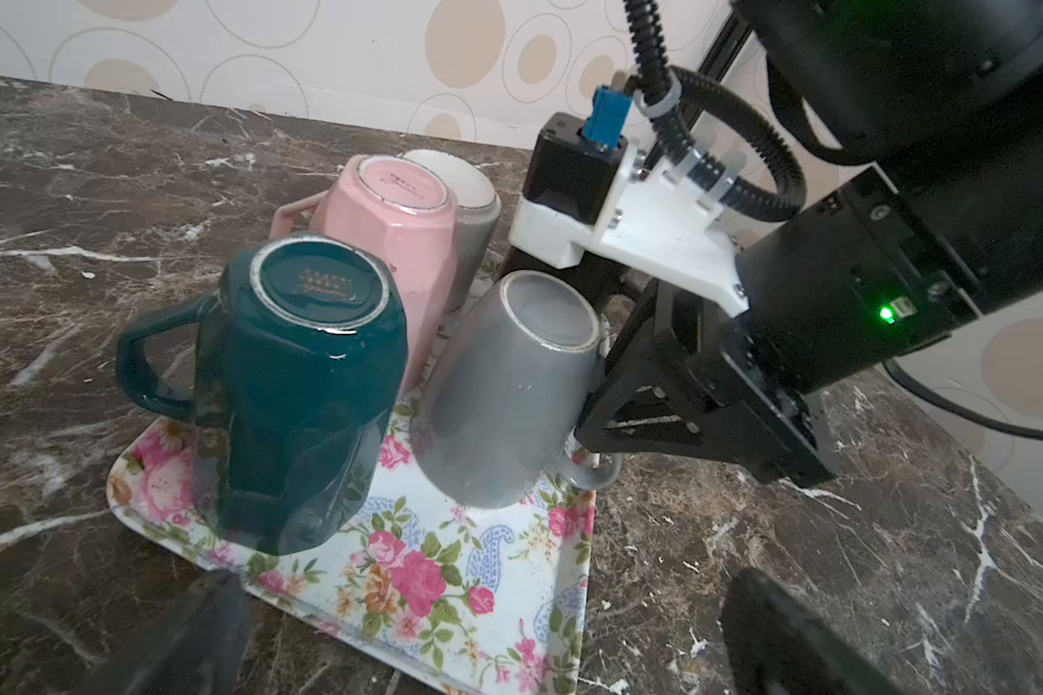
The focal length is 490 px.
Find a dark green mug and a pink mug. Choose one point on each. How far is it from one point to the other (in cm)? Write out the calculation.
Dark green mug: pixel (297, 391), depth ≈ 15.9 cm
Pink mug: pixel (395, 225), depth ≈ 22.0 cm
Offset across the image ≈ 6.5 cm
Depth offset = 22.0 − 15.9 = 6.1 cm
Total distance = √(offset across the image² + depth offset²) = √(6.5² + 6.1²) = 8.9 cm
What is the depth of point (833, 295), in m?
0.160
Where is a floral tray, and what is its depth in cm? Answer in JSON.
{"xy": [472, 587], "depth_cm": 23.4}
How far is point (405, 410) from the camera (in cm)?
29.0
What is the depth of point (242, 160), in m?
0.411
